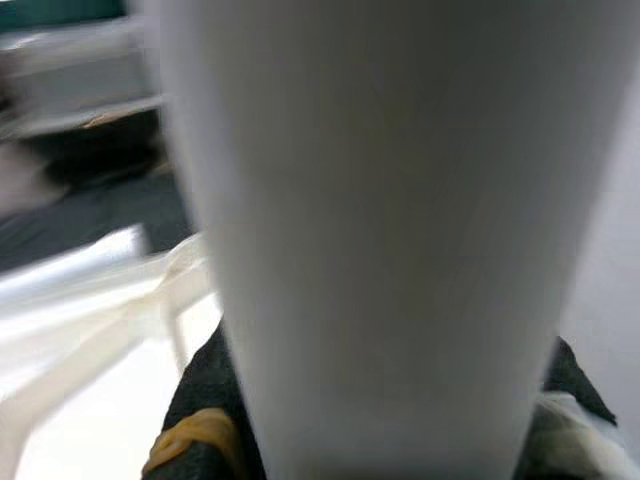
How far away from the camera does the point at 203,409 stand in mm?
64

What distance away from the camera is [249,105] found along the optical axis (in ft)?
0.15

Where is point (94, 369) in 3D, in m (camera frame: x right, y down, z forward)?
(-0.158, 0.095, 0.282)

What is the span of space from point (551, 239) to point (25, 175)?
1014 millimetres

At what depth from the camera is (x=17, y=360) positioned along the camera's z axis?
298 mm

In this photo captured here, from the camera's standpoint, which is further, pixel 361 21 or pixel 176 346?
pixel 176 346

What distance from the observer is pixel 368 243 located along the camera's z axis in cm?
5.1

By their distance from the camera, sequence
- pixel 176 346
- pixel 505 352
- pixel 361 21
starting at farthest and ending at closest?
1. pixel 176 346
2. pixel 505 352
3. pixel 361 21

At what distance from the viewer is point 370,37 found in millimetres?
40

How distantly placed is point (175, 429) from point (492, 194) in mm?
56

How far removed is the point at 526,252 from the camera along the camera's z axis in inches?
2.07

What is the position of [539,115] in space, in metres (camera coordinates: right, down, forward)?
(0.024, -0.013, 0.045)

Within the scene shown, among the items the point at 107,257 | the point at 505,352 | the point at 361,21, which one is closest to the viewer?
the point at 361,21

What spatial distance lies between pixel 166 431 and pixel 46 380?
281 millimetres

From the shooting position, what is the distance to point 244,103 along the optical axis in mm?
47

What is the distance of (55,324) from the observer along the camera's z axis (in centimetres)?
33.6

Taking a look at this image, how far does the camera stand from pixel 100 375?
10.93 inches

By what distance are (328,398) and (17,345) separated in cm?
35.1

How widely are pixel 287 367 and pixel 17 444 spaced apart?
0.28m

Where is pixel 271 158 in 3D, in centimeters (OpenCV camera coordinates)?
(-0.6, -0.9, 4.9)

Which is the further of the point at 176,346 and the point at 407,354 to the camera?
the point at 176,346

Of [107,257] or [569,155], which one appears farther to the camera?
[107,257]

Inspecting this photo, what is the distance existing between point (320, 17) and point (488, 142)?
0.89 inches
